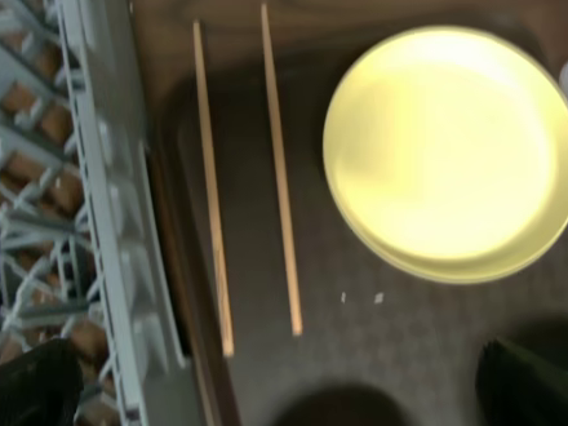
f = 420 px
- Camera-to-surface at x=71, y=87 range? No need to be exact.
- 22 cm
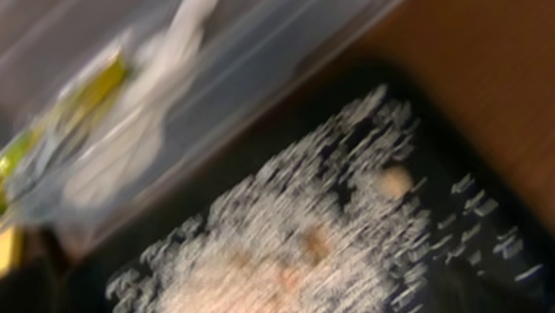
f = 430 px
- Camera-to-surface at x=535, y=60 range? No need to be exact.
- 28 cm
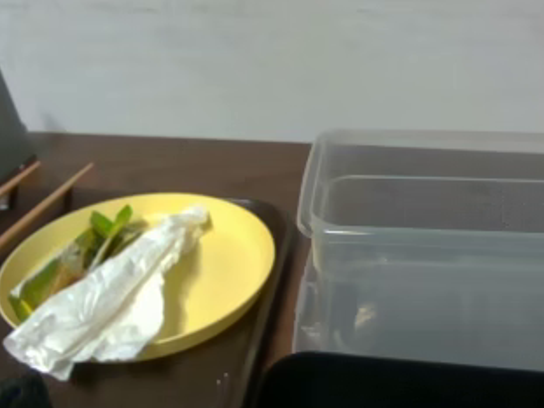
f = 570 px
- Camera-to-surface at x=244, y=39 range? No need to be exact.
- 59 cm
